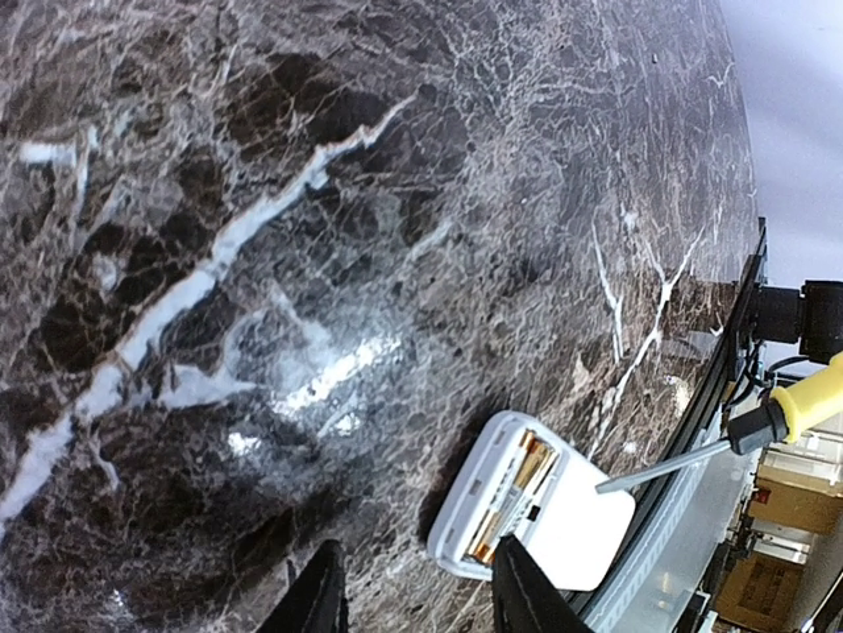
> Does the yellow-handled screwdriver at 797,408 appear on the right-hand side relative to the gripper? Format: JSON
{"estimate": true}
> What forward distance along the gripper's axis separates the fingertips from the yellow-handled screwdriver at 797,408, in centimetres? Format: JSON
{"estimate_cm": 2.0}
